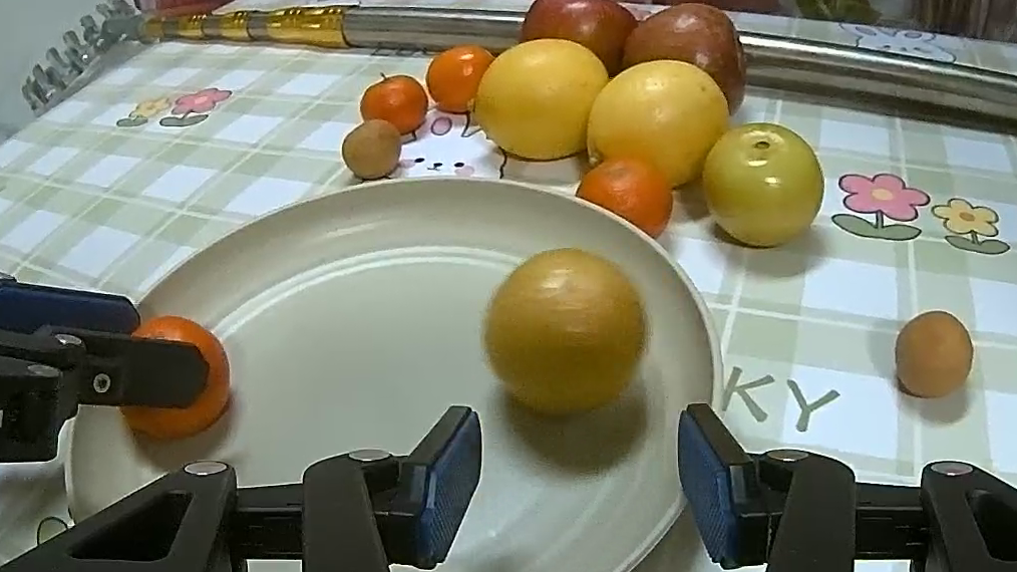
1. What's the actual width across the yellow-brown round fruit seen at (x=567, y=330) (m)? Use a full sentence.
From the image, the width of the yellow-brown round fruit seen at (x=567, y=330) is estimated at 0.044m.
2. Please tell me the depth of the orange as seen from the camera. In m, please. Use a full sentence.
From where the picture was taken, the orange is about 0.202m away.
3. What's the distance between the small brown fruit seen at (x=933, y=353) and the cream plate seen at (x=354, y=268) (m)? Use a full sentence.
Between the small brown fruit seen at (x=933, y=353) and the cream plate, the distance is 0.206m.
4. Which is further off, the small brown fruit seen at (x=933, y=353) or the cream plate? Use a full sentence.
Out of the small brown fruit seen at (x=933, y=353) and the cream plate, the one further from the camera is the cream plate.
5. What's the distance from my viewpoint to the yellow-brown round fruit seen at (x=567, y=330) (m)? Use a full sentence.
The yellow-brown round fruit seen at (x=567, y=330) sits 0.187m from the camera.
